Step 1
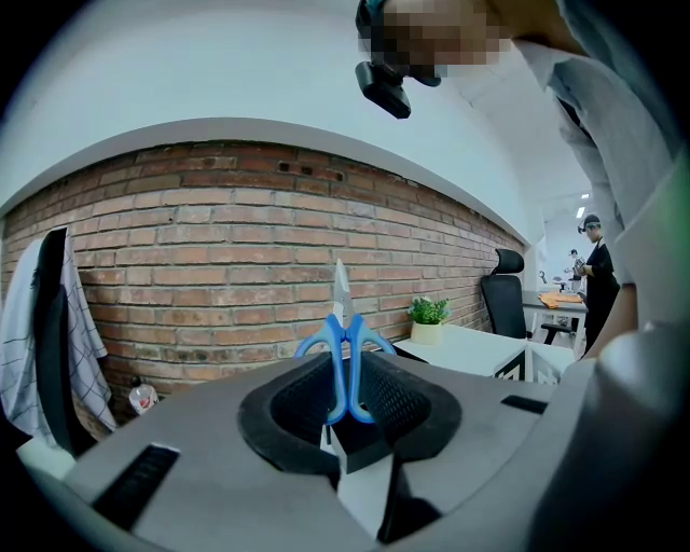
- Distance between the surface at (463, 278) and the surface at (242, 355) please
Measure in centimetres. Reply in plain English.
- The surface at (242, 355) lies at a distance from the surface at (463, 278) of about 118.2 cm.
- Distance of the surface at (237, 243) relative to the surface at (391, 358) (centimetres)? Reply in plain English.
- The Euclidean distance from the surface at (391, 358) to the surface at (237, 243) measures 50.8 cm.
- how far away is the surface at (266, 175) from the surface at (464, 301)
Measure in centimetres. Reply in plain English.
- As the crow flies, the surface at (464, 301) to the surface at (266, 175) is 122.2 cm.
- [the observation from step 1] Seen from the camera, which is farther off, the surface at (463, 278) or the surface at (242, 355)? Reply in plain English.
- Of the pair the surface at (463, 278) and the surface at (242, 355), the one farther out is the surface at (463, 278).
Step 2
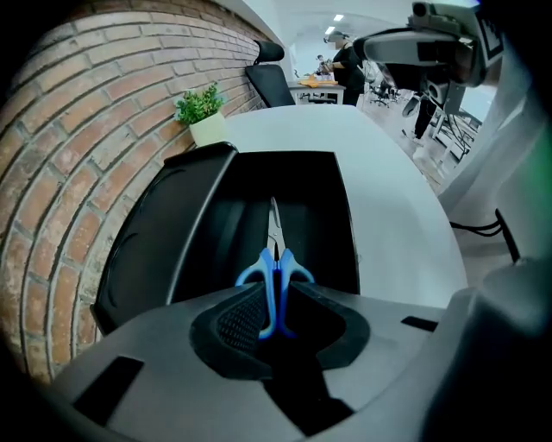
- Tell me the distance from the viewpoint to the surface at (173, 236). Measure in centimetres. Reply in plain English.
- The surface at (173, 236) has a depth from the camera of 9.8 cm.
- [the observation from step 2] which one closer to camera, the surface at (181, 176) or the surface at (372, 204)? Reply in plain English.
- Depth-wise, of the surface at (181, 176) and the surface at (372, 204), the nearer is the surface at (181, 176).
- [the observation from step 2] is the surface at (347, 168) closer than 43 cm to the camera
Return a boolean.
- True
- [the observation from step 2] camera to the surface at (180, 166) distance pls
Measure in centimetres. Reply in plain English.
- Along the camera's viewing axis, the surface at (180, 166) is 16.1 cm out.
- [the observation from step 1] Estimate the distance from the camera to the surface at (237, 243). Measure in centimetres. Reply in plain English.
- The camera is separated from the surface at (237, 243) by 42.6 cm.
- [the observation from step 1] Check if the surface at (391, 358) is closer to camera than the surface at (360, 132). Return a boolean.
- True
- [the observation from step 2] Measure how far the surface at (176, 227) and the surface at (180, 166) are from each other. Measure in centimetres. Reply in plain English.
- The distance from the surface at (176, 227) to the surface at (180, 166) is 11.7 cm.
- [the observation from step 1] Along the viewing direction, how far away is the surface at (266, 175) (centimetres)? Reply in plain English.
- In camera coordinates, the surface at (266, 175) has a depth of 45.6 cm.
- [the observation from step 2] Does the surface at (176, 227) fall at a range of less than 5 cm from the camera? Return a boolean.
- False
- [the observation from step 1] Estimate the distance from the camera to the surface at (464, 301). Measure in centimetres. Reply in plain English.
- The z-distance from the camera to the surface at (464, 301) is 91.0 cm.
